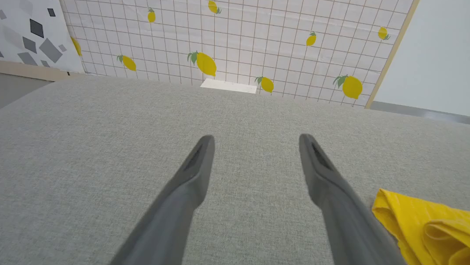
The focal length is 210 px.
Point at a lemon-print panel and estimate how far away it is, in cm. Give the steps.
Pixel: (231, 29)
Opposite edges: (78, 42), (399, 42)
Size in the image = 399 - 78 = 321 px
Actual size ≈ 123.8 cm
Distance from the camera = focal length * actual size / size in the image = 210 * 123.8 / 321 = 81.0 cm
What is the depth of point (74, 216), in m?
0.166
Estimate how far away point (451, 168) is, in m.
0.251
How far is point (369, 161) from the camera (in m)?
0.247
